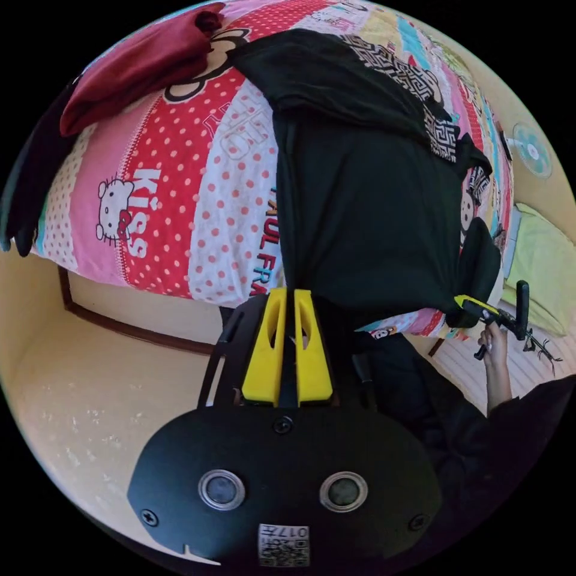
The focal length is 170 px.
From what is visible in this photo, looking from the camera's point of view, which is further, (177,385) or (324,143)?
(177,385)

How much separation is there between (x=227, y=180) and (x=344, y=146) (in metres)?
0.150

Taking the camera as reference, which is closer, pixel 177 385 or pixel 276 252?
pixel 276 252

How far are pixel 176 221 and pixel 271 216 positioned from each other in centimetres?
11.5

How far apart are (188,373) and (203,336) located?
0.269 m

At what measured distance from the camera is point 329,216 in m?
0.195

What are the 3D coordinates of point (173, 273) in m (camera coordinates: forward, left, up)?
(0.189, 0.154, 0.027)

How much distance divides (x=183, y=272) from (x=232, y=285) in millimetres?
68

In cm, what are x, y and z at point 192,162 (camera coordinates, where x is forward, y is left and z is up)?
(13.9, 11.4, 15.1)

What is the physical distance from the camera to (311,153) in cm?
16.0

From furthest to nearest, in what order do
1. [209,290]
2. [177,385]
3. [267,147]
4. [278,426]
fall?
1. [177,385]
2. [209,290]
3. [267,147]
4. [278,426]

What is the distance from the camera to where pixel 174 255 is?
177 mm

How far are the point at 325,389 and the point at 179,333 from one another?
4.032 feet

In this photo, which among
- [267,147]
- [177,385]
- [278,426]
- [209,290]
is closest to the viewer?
[278,426]

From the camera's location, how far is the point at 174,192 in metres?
0.146

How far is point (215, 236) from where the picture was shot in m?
0.180

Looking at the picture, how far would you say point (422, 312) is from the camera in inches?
13.47

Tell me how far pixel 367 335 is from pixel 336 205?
11.00 inches

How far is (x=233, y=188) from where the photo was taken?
0.536 feet

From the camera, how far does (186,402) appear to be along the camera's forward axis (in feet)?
2.383

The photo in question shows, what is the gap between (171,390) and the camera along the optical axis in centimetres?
74.1

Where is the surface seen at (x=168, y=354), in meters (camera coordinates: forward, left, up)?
(0.908, 0.822, -0.405)

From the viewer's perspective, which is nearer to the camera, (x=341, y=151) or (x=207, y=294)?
(x=341, y=151)
